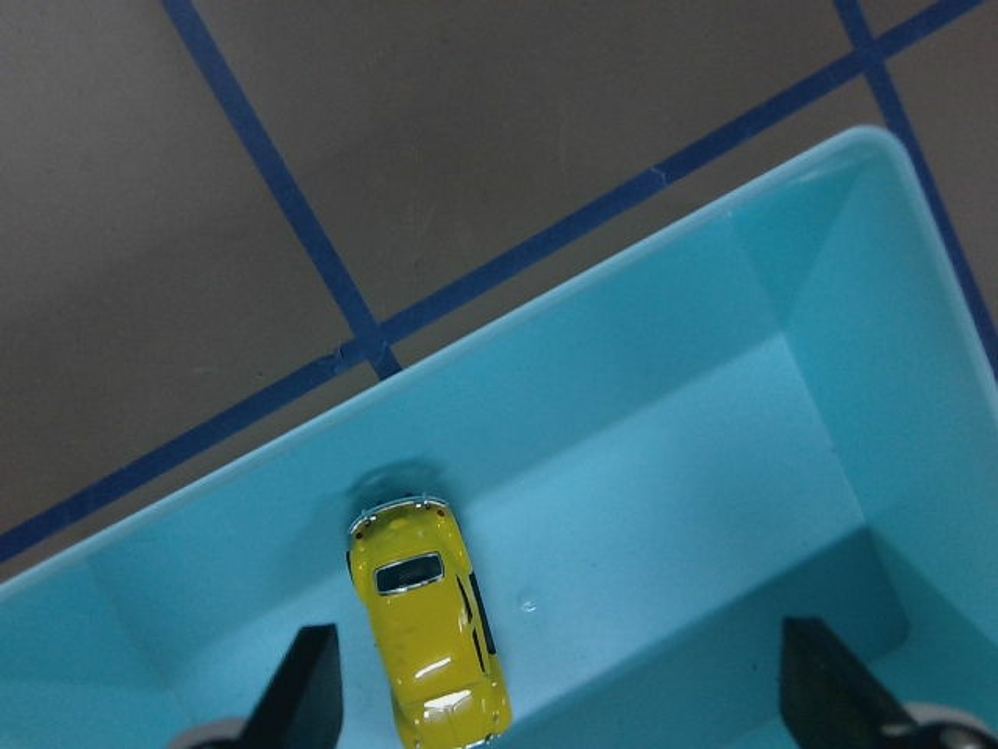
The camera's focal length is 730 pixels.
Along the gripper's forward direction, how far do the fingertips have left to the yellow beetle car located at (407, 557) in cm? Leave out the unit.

11.3

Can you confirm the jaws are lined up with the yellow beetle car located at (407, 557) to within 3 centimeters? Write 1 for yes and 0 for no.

0

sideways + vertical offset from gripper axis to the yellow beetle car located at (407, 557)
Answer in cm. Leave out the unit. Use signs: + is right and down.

-4.8, 2.4

